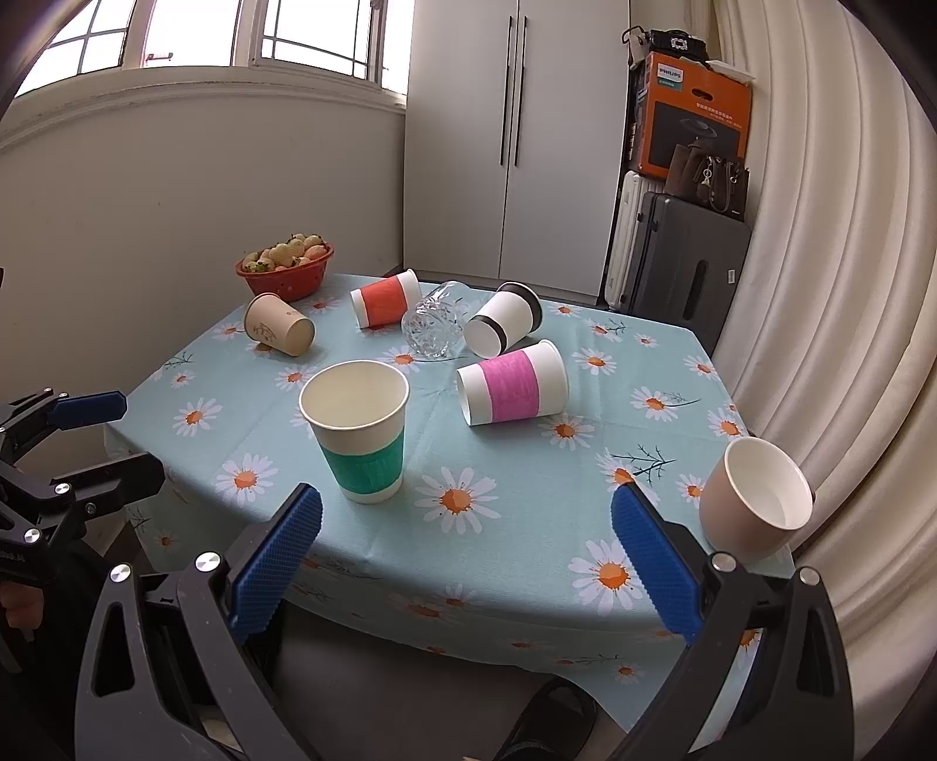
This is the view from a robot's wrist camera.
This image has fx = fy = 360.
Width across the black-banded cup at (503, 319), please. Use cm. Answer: 6 centimetres
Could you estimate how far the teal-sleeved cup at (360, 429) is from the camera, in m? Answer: Around 0.21 metres.
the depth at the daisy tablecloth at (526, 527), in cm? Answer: Depth: 26 centimetres.
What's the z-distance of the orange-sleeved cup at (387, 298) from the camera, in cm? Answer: I'd estimate 47 centimetres.
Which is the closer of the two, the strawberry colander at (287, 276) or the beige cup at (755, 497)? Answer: the beige cup
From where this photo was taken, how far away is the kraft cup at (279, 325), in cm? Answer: Close to 40 centimetres.
